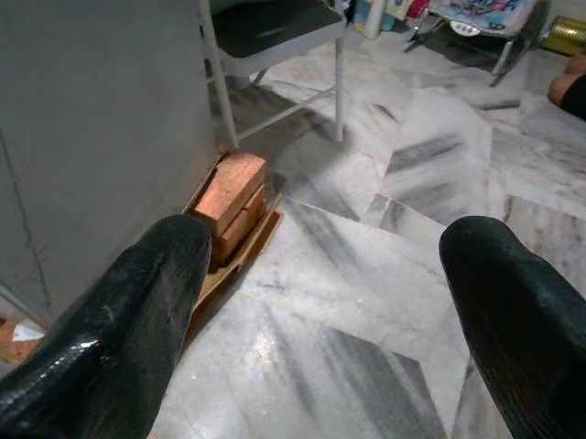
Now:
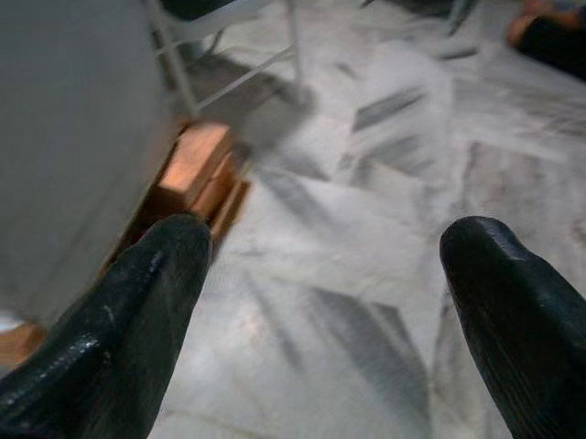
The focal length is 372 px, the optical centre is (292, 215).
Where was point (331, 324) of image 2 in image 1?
[349, 369]
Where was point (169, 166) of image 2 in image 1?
[206, 193]
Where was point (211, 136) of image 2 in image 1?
[248, 166]
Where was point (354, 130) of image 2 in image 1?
[389, 172]
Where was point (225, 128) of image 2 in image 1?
[262, 160]
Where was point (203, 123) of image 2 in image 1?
[241, 153]
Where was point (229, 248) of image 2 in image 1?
[252, 278]
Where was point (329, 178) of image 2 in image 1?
[359, 218]
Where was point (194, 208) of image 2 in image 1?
[225, 235]
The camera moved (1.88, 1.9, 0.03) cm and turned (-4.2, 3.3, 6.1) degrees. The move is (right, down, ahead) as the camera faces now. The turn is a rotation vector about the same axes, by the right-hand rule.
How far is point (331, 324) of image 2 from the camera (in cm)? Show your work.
In image 1: (349, 369)
Lens distortion: small
Without the rotation = (349, 369) rotated by (4.2, -3.3, -6.1) degrees = (340, 331)
Disparity in x = 340 - 331 = 9 px, too small to triangulate
Depth ≈ 80.0 cm
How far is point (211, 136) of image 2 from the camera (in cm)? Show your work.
In image 1: (248, 166)
Lens distortion: small
Without the rotation = (248, 166) rotated by (4.2, -3.3, -6.1) degrees = (219, 144)
Disparity in x = 219 - 211 = 8 px, too small to triangulate
Depth ≈ 81.3 cm
